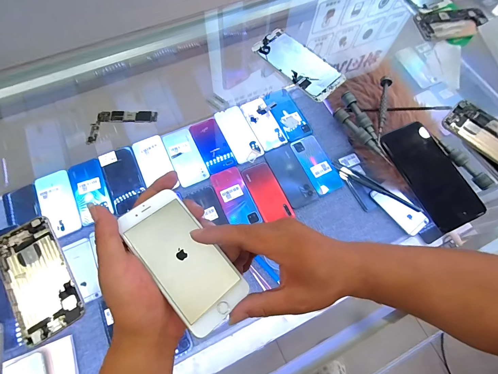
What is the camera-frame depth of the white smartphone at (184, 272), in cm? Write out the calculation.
Opposite edges: (139, 204), (226, 319)
Physical size parallel to the image plane: about 13.9 cm
Apparent size = sqrt((226 - 139)^2 + (319 - 204)^2) = 144 px
Focal length: about 260 px
Distance from the camera = focal length * physical size / apparent size = 260 * 13.9 / 144 = 25.1 cm
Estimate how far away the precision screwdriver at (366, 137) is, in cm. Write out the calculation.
Opposite edges: (336, 110), (391, 165)
Physical size parallel to the image plane: about 11.4 cm
Apparent size = sqrt((391 - 336)^2 + (165 - 110)^2) = 78 px
Distance from the camera = focal length * physical size / apparent size = 260 * 11.4 / 78 = 38.0 cm
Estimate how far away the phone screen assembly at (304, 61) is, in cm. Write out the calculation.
Opposite edges: (263, 37), (333, 91)
Physical size parallel to the image plane: about 14.7 cm
Apparent size = sqrt((333 - 263)^2 + (91 - 37)^2) = 88 px
Distance from the camera = focal length * physical size / apparent size = 260 * 14.7 / 88 = 43.4 cm
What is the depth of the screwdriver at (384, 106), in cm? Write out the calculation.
Opposite edges: (389, 77), (378, 144)
Physical size parallel to the image plane: about 10.3 cm
Apparent size = sqrt((389 - 378)^2 + (144 - 77)^2) = 68 px
Distance from the camera = focal length * physical size / apparent size = 260 * 10.3 / 68 = 39.4 cm
